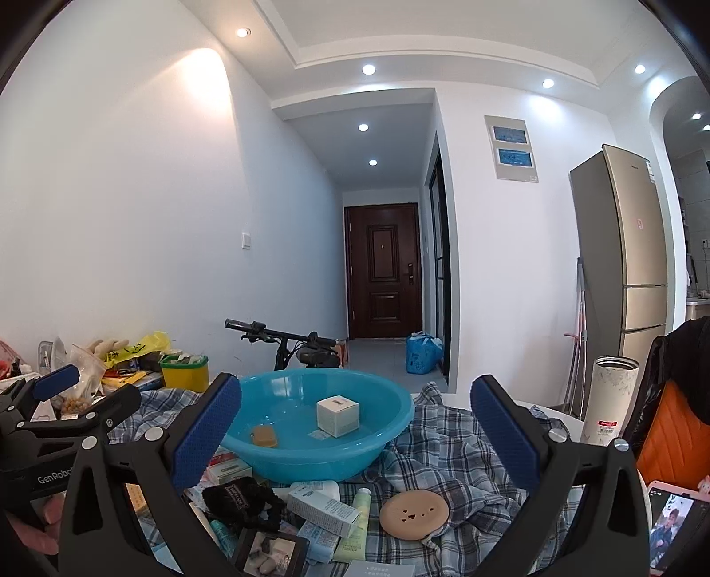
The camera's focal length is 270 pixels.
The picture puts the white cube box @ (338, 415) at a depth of 0.453 m.
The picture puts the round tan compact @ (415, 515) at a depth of 0.233 m.
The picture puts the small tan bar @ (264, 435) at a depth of 0.421 m.
